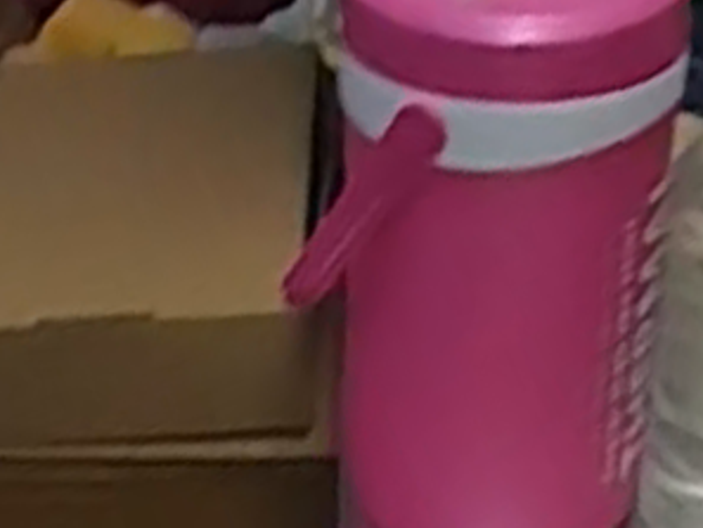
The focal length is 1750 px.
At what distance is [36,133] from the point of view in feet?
3.964

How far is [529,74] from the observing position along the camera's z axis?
1.908 feet

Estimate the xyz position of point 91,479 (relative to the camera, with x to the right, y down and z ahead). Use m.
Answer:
(-0.136, 0.112, 0.909)

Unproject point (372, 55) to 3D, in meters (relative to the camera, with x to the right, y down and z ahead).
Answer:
(0.007, -0.072, 0.612)

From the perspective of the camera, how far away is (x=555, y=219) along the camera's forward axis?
61.2 centimetres

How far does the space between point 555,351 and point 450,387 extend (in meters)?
0.045

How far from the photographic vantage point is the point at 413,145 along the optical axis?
599 millimetres

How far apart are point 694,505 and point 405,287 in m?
0.176

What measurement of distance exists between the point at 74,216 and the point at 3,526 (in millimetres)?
375

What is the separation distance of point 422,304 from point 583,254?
65 mm

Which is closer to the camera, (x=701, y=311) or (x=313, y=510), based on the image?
(x=701, y=311)

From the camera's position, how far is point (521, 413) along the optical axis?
0.665 metres

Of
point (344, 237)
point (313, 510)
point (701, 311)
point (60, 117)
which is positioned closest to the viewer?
point (344, 237)

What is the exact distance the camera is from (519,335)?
645 millimetres

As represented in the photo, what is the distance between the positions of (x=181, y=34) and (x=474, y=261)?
0.661 meters

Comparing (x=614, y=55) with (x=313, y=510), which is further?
(x=313, y=510)

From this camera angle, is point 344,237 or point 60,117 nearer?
point 344,237

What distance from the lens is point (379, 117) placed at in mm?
598

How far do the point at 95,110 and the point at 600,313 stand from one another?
1.993ft

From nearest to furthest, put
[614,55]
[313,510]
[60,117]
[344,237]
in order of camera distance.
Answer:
[614,55]
[344,237]
[313,510]
[60,117]

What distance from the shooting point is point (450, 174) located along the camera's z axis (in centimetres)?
60.2

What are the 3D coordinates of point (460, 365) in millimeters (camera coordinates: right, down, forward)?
(41, 38, 660)

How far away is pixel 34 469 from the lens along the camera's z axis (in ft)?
2.983
